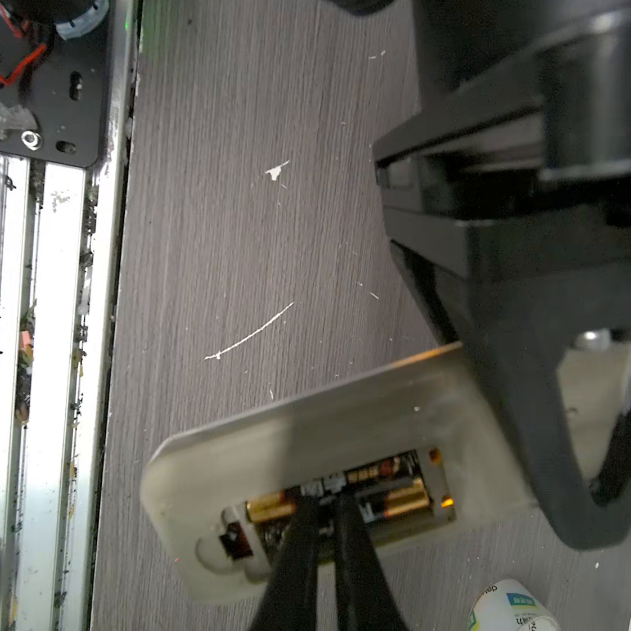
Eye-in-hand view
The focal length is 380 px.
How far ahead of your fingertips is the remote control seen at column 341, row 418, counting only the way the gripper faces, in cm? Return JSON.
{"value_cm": 0.7}
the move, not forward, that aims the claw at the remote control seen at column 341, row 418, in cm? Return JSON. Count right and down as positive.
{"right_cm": 0.4, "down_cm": -2.3}
